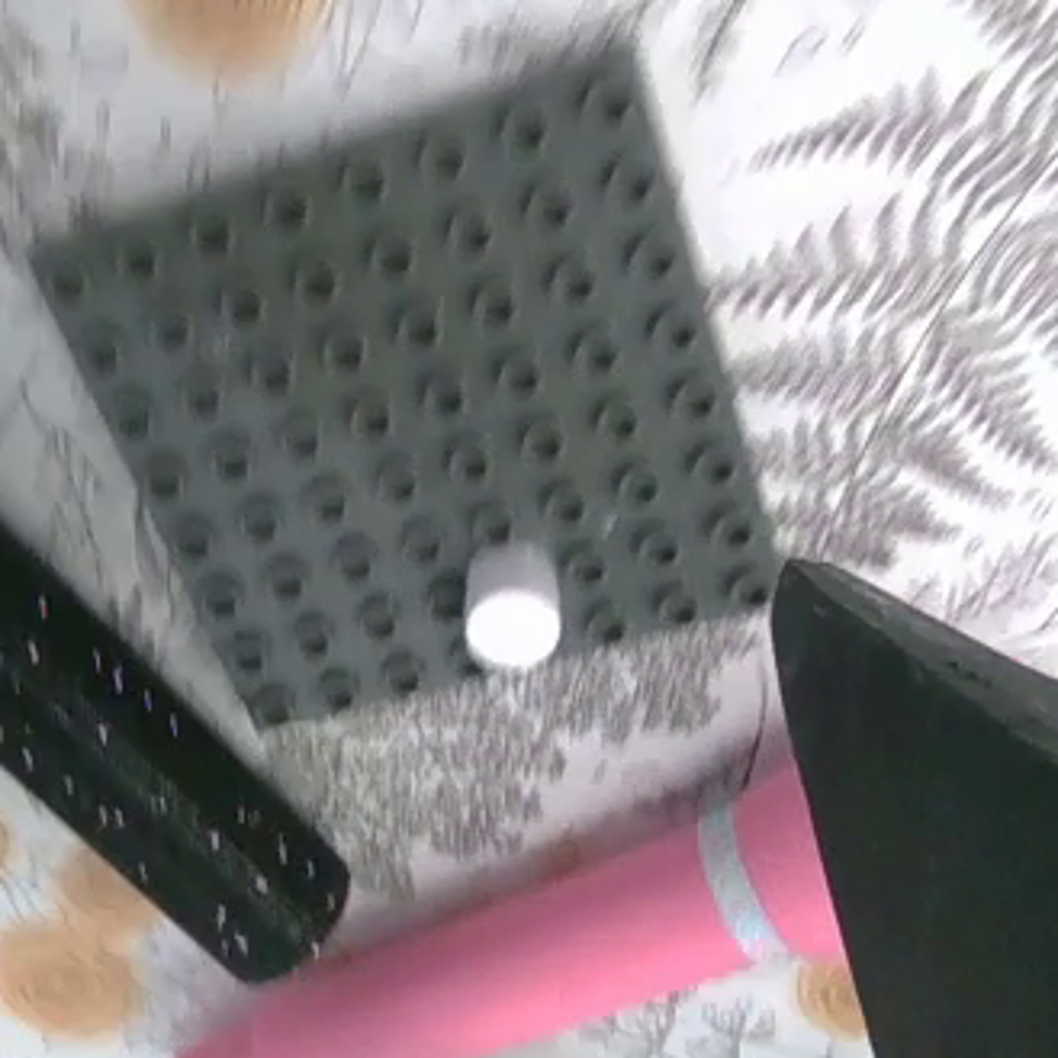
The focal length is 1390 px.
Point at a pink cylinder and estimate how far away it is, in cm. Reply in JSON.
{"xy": [712, 898], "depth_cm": 31.0}
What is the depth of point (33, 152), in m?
0.280
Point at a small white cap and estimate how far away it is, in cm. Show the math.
Location: (512, 609)
Opposite edges: (512, 545), (512, 670)
Size in pixels = 670 − 545 = 125 px
Real size ≈ 2.7 cm
Depth = focal length × real size ÷ size in pixels = 1390 × 2.7 ÷ 125 = 30.0 cm
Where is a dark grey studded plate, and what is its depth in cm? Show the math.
Location: (390, 332)
Opposite edges: (152, 508), (706, 321)
Size in pixels = √((706 − 152)² + (508 − 321)²) = 585 px
Real size ≈ 12.4 cm
Depth = focal length × real size ÷ size in pixels = 1390 × 12.4 ÷ 585 = 29.5 cm
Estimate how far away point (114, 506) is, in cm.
31.5
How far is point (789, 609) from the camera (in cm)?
14.5
